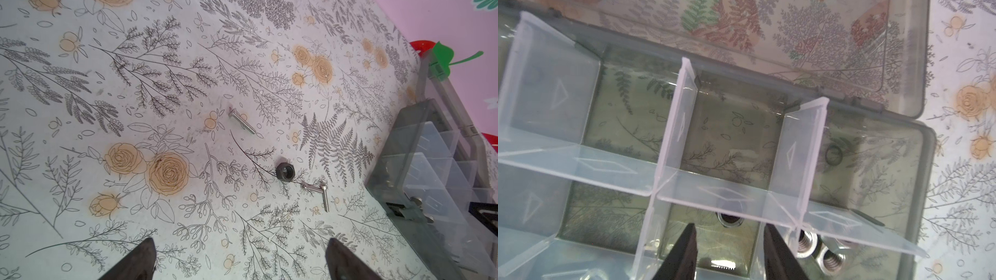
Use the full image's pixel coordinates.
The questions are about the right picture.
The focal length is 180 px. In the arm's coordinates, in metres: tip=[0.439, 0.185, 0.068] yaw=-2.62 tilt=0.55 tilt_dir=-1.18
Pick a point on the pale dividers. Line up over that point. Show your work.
Pale dividers: pixel (675, 129)
Going straight down, the gripper lands at: (725, 205)
Offset right in the image: about -0.029 m
Offset up in the image: about 0.051 m
Image right, in the arm's axes = (cos(yaw), sin(yaw)) = (cos(-2.62), sin(-2.62)) = (-0.867, -0.498)
Image up, in the arm's axes = (-sin(yaw), cos(yaw)) = (0.498, -0.867)
Move = offset right * image right + offset up * image up = -0.029 * (-0.867, -0.498) + 0.051 * (0.498, -0.867) = (0.051, -0.030) m
Target = tip + move = (0.439, 0.185) + (0.051, -0.030) = (0.490, 0.155) m
Distance to move = sqrt(0.051^2 + (-0.030)^2) = 0.059 m
Lined up already (within 0.02 m)? 0.059 >= 0.02, so no
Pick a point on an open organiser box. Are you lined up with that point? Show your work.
Open organiser box: pixel (928, 169)
Going straight down, the gripper lands at: (725, 205)
Offset right in the image: about 0.116 m
Offset up in the image: about 0.033 m
Image right, in the arm's axes = (cos(yaw), sin(yaw)) = (cos(-2.62), sin(-2.62)) = (-0.867, -0.498)
Image up, in the arm's axes = (-sin(yaw), cos(yaw)) = (0.498, -0.867)
Move = offset right * image right + offset up * image up = 0.116 * (-0.867, -0.498) + 0.033 * (0.498, -0.867) = (-0.084, -0.086) m
Target = tip + move = (0.439, 0.185) + (-0.084, -0.086) = (0.355, 0.099) m
Distance to move = sqrt((-0.084)^2 + (-0.086)^2) = 0.120 m
Lined up (within 0.02 m)? 0.120 >= 0.02, so no
